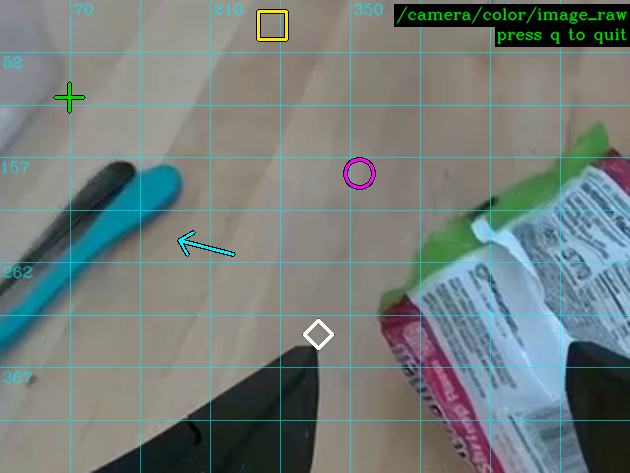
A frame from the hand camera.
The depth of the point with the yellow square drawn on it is 0.323 m.
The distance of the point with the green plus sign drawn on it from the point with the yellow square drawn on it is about 0.109 m.
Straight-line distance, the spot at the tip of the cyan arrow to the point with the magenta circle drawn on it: 0.089 m.
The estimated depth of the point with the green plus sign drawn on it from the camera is 0.299 m.
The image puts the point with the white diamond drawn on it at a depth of 0.245 m.
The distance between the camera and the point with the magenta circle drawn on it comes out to 0.281 m.
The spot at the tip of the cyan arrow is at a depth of 0.265 m.
